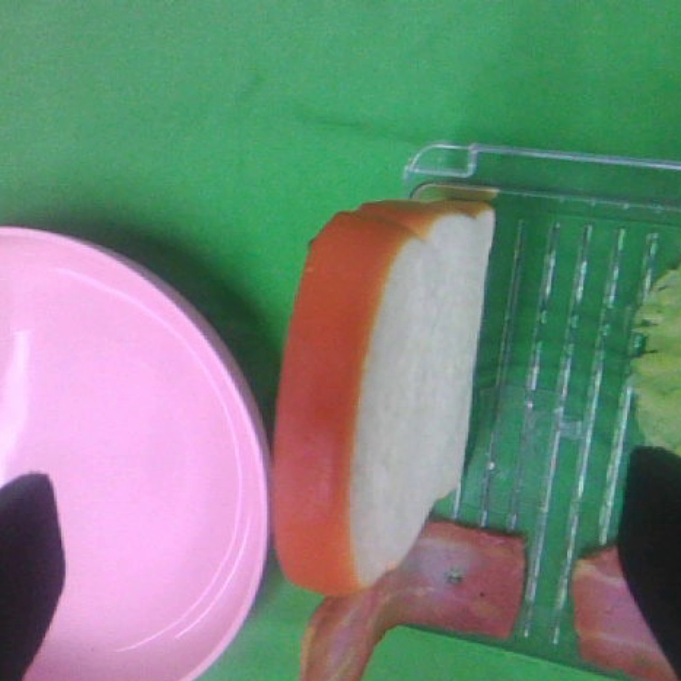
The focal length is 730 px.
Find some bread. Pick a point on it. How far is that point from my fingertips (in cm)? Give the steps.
Where the fingertips would meet: at (327, 513), depth ≈ 12.0 cm
Bread: at (392, 385), depth ≈ 16.8 cm
Ahead = object depth - fingertip depth = 16.8 - 12.0 = 4.8 cm
Right of the fingertips ≈ 1.5 cm
Down from the fingertips ≈ -1.7 cm
Total distance = sqrt(ahead^2 + right^2 + down^2) = sqrt(4.8^2 + 1.5^2 + (-1.7)^2) = 5.3 cm
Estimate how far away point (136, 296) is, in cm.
29.9
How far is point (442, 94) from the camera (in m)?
0.27
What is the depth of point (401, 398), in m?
0.17
